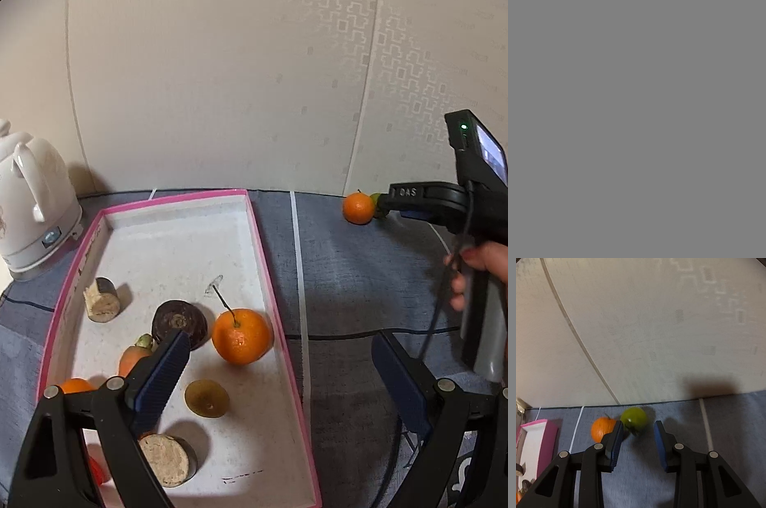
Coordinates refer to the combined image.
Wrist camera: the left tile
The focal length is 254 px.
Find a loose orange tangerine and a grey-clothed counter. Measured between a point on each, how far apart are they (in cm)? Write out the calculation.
Loose orange tangerine: at (359, 208), depth: about 27.5 cm
Grey-clothed counter: at (365, 282), depth: about 23.2 cm
Offset across the image: about 8.1 cm
Depth offset = 27.5 - 23.2 = 4.3 cm
Distance = sqrt(offset across the image^2 + depth offset^2) = sqrt(8.1^2 + 4.3^2) = 9.2 cm
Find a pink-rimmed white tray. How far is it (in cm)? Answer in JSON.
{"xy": [267, 289], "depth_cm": 18.8}
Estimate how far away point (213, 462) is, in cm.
11.7
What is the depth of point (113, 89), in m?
0.210
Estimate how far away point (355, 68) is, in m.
0.212
